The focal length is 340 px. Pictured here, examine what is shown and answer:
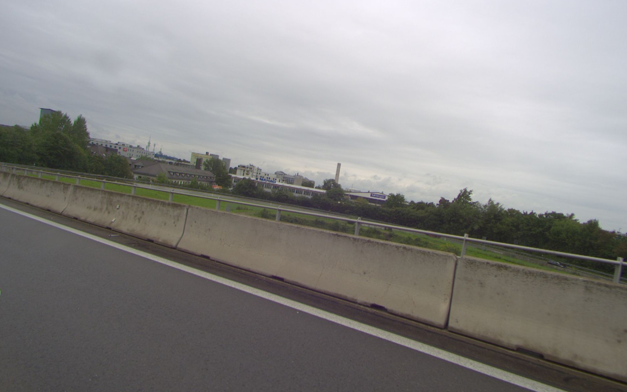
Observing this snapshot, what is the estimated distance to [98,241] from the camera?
802cm

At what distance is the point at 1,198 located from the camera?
48.4 feet

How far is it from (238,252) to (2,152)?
84011 millimetres

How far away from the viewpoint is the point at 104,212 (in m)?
10.1

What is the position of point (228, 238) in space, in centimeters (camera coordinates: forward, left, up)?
(729, 181, -86)

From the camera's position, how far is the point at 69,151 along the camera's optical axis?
8019 cm

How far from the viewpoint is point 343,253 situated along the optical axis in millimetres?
5824

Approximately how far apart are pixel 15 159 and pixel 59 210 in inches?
3059

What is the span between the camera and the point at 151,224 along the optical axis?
881 cm

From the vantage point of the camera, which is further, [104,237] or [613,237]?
[613,237]

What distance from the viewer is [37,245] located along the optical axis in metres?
6.75

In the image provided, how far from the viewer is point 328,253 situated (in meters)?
5.99

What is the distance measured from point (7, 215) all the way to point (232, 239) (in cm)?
780

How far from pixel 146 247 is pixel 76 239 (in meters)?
1.44

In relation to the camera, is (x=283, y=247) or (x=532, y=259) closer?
(x=283, y=247)

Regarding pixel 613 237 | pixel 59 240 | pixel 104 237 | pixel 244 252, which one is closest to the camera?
pixel 244 252

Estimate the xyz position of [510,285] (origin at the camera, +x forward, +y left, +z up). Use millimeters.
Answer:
(4471, -2618, -1152)

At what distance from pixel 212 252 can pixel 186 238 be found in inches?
39.6

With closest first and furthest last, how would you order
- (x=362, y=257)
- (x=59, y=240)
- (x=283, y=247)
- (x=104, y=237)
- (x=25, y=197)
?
(x=362, y=257) < (x=283, y=247) < (x=59, y=240) < (x=104, y=237) < (x=25, y=197)

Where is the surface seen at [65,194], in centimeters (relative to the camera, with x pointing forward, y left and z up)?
(1170, 833, 5)

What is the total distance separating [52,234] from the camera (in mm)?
8193

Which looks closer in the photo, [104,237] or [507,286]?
[507,286]

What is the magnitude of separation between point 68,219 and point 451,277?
11517 millimetres
